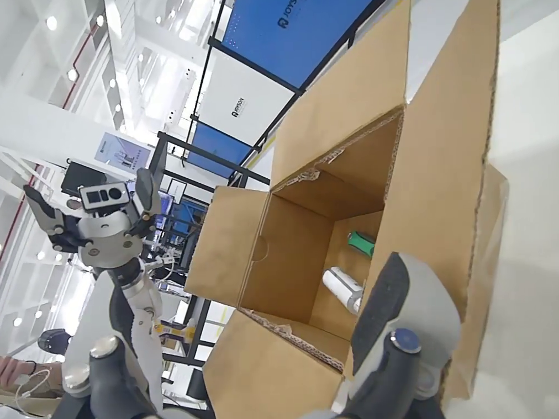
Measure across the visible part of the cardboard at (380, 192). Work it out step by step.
True size: about 45.3 cm
Opposite edges: (214, 197), (505, 189)
Size in the image = sqrt((505 - 214)^2 + (197 - 189)^2) = 291 px
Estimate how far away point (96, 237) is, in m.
0.33
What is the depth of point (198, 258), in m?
0.53
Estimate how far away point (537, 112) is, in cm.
25.7
